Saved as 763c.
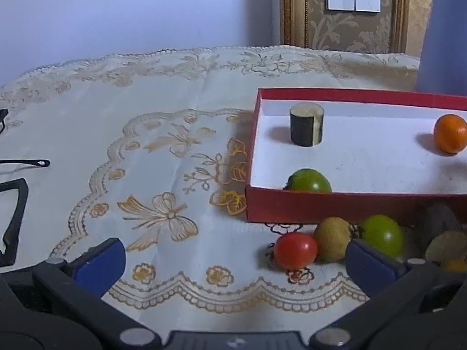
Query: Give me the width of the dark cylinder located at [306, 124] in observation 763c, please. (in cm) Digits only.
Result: 3.4
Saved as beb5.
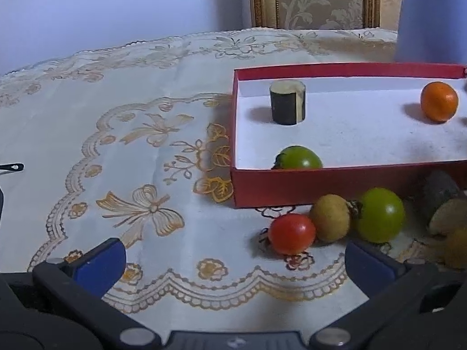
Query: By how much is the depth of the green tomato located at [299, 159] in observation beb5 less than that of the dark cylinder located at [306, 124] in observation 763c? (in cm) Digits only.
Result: 9.4
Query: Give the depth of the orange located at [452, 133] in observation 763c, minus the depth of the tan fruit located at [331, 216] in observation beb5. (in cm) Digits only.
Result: 10.3
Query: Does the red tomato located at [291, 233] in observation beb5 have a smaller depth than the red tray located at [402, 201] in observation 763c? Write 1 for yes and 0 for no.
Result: 1
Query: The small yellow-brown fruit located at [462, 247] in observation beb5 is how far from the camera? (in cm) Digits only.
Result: 16.2
